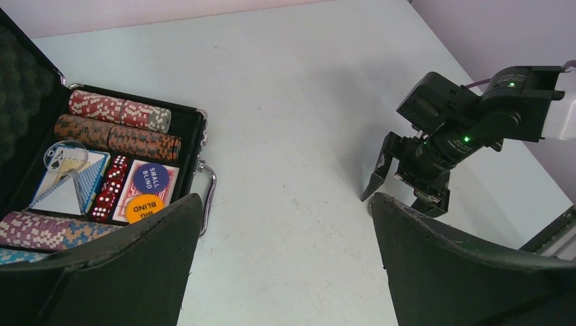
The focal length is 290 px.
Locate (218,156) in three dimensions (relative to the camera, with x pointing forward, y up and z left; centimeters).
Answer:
(48.8, 1.2, 11.9)

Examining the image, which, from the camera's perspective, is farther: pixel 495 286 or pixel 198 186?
pixel 198 186

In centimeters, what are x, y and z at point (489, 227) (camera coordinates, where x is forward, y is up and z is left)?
(56.9, -12.6, -39.3)

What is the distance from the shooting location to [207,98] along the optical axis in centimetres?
53.0

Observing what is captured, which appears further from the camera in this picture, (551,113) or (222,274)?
(222,274)

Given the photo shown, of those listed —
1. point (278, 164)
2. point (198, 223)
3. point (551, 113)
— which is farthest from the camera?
point (278, 164)

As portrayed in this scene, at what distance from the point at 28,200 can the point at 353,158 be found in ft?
1.616

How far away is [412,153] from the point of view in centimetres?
43.8

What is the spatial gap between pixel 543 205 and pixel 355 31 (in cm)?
57.9

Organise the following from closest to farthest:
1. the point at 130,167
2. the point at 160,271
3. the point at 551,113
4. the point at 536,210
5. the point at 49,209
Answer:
the point at 160,271 < the point at 551,113 < the point at 49,209 < the point at 130,167 < the point at 536,210

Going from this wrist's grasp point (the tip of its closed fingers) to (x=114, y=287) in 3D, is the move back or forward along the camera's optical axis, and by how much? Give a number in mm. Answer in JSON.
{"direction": "back", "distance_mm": 74}

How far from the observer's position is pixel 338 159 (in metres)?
0.547

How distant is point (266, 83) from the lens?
57.8 centimetres

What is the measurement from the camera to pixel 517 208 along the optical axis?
0.611 meters

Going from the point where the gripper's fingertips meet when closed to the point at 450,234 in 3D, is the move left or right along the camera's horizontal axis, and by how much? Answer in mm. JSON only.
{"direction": "right", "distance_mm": 51}

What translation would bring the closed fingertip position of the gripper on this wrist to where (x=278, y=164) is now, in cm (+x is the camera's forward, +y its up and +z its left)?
(36.1, 1.8, 1.8)

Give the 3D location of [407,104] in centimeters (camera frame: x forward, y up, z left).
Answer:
(39.3, 8.0, -15.9)

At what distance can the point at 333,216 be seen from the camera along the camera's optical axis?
495 millimetres

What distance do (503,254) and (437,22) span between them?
0.952 m

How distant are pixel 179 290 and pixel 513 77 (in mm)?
379

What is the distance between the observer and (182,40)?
571 mm

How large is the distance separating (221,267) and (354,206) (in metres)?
0.244

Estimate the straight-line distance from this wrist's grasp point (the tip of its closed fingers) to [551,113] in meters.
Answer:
0.306

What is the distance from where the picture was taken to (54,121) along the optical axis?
403 mm

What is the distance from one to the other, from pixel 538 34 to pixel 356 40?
1.307 feet

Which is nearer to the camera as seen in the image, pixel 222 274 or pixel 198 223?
pixel 198 223

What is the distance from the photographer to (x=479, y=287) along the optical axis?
0.065 metres
